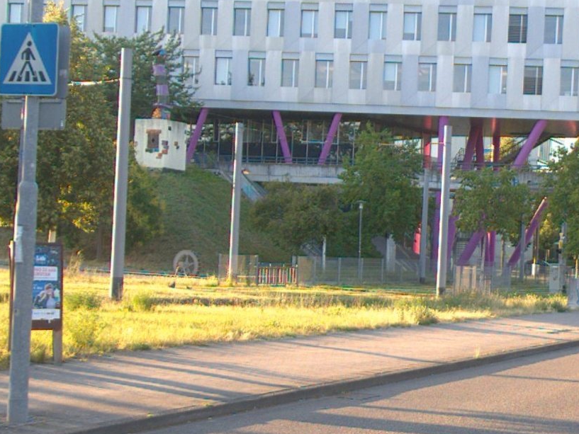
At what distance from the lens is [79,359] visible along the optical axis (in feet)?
46.6

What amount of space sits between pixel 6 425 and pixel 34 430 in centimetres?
40

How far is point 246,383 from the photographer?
42.5ft

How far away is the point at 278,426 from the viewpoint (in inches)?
417

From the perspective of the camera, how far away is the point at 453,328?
23.7 meters

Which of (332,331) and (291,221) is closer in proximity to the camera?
(332,331)

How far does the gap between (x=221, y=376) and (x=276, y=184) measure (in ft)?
177

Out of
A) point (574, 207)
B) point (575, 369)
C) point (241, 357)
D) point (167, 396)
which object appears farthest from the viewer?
point (574, 207)

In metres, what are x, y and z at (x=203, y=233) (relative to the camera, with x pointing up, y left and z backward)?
(-0.87, 4.80, -65.12)

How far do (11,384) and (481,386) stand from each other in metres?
5.74

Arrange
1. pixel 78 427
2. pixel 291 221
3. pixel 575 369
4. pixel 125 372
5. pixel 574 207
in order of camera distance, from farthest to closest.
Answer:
pixel 291 221 > pixel 574 207 > pixel 575 369 > pixel 125 372 > pixel 78 427

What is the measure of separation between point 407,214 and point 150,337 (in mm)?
49195

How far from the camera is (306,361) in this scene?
15494 millimetres

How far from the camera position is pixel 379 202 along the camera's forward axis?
6583cm

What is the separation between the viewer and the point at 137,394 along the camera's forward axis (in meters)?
11.6

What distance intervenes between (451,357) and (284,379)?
455 centimetres

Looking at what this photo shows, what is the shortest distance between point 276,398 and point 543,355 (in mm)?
8365

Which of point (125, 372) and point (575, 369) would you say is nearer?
point (125, 372)

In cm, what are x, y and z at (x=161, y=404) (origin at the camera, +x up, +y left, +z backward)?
(-170, 120, -1103)

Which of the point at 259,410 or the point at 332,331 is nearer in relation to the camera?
the point at 259,410

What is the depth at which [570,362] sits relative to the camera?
1817 cm

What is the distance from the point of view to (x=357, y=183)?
65994mm

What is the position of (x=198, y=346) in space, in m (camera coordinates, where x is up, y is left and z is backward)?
(-1.76, 1.28, -16.58)
